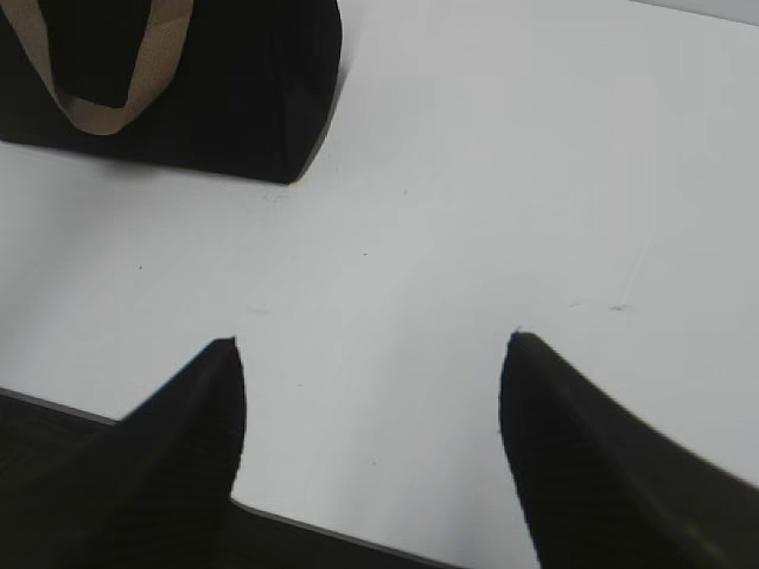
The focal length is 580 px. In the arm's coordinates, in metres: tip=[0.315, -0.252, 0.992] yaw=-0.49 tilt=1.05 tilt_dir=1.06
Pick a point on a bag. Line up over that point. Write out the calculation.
Bag: pixel (225, 82)
Where the gripper would land: (357, 563)
Gap right in the picture ~ -0.087 m
Gap up in the picture ~ 0.269 m
Picture right, in the arm's axes = (cos(yaw), sin(yaw)) = (cos(-0.49), sin(-0.49)) = (0.882, -0.471)
Picture up, in the arm's axes = (-sin(yaw), cos(yaw)) = (0.471, 0.882)
Move = gap right * picture right + gap up * picture up = -0.087 * (0.882, -0.471) + 0.269 * (0.471, 0.882) = (0.050, 0.278) m
Goal = tip + move = (0.315, -0.252) + (0.050, 0.278) = (0.365, 0.026) m
Length of the move = sqrt(0.050**2 + 0.278**2) = 0.282 m
Lined up to begin with (within 0.02 m)? 0.282 >= 0.02, so no
